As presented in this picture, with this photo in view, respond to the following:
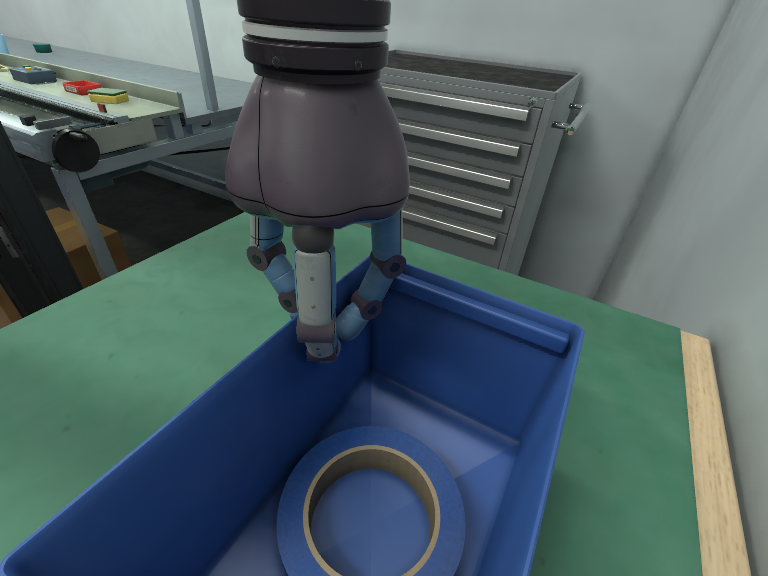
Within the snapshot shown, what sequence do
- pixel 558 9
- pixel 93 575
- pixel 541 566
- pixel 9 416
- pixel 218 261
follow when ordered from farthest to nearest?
1. pixel 558 9
2. pixel 218 261
3. pixel 9 416
4. pixel 541 566
5. pixel 93 575

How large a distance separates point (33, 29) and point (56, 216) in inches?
82.05

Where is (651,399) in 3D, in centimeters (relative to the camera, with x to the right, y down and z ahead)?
(24.1, 10.0, 35.2)

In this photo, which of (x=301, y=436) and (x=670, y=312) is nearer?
(x=301, y=436)

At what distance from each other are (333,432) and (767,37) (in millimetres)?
909

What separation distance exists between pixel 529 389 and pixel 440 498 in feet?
0.314

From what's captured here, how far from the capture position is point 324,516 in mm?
254

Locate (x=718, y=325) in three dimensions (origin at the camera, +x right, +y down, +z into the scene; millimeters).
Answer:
(365, 41, 427)

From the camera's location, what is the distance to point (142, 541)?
0.175 metres

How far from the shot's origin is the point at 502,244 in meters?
1.187

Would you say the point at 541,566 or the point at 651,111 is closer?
the point at 541,566

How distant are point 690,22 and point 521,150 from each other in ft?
2.017

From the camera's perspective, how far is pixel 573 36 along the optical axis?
1.221m

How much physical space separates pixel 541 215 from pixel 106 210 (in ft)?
7.681

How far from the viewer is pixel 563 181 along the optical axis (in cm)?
144.4

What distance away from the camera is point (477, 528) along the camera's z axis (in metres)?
0.254

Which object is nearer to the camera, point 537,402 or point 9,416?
point 537,402

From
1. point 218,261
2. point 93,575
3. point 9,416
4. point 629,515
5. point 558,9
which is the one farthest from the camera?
point 558,9

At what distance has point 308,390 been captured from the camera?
26.6 centimetres

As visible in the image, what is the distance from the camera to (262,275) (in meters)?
0.471

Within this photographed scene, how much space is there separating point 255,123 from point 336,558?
24.3cm

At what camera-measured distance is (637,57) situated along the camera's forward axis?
1172mm

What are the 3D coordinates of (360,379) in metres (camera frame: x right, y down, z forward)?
(-0.021, 0.080, 0.343)
